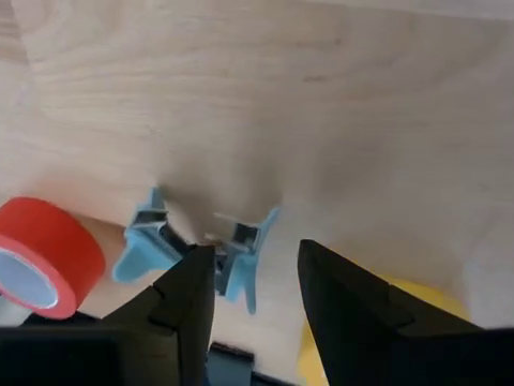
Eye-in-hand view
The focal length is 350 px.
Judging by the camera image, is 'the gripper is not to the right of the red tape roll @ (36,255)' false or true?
false

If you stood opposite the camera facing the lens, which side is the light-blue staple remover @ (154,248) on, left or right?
right

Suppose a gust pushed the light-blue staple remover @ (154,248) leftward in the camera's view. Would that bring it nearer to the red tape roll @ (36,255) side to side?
yes

